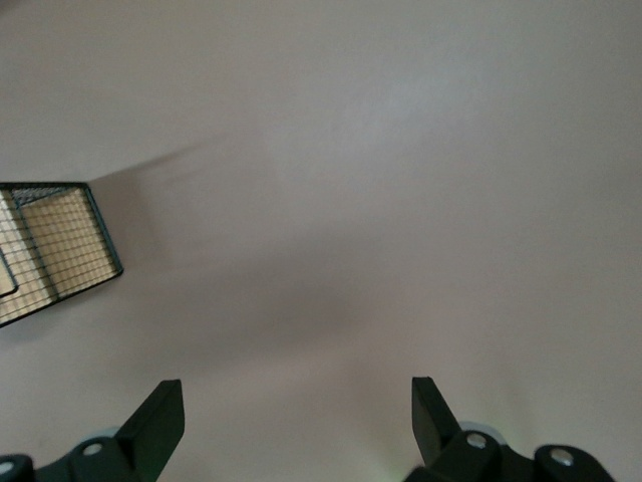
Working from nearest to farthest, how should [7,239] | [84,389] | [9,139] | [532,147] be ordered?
1. [7,239]
2. [532,147]
3. [9,139]
4. [84,389]

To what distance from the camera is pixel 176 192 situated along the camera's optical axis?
0.608 meters

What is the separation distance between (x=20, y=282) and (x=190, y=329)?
249 millimetres

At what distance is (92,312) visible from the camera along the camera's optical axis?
2.138 ft

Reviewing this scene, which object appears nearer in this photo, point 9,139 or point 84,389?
point 9,139

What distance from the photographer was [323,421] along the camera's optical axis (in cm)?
66.1

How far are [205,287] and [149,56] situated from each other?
36.2 cm

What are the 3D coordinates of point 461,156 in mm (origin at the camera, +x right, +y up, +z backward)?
(204, 128, -572)

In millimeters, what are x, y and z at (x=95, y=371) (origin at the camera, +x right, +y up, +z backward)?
(-397, -224, -671)

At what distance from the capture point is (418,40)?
1.796 feet

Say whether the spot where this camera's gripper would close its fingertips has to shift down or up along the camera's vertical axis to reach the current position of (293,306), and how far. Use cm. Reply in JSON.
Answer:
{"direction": "down", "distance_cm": 4.4}

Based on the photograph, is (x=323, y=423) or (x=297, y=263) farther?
(x=323, y=423)

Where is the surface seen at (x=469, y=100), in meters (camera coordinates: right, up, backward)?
(0.211, 0.205, -0.557)

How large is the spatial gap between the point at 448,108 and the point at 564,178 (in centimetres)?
19.9

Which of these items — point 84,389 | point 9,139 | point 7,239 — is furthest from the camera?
point 84,389

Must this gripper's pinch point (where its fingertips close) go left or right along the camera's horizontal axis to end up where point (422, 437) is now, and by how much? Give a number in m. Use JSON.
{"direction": "right", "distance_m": 0.045}

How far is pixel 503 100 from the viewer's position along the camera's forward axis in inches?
21.83

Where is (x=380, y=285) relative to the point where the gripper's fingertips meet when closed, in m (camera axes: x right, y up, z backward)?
(0.101, -0.008, -0.450)

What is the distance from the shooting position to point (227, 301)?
2.081 feet

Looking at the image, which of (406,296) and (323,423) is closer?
(406,296)

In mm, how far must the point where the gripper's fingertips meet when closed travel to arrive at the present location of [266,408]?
555

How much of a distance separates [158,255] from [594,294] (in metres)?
0.689

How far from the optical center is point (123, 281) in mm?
639

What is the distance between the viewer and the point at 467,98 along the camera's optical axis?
1.829 feet

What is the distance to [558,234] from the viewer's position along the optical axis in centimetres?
58.2

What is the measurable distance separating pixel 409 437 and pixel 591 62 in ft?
2.090

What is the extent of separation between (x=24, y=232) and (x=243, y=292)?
0.300 metres
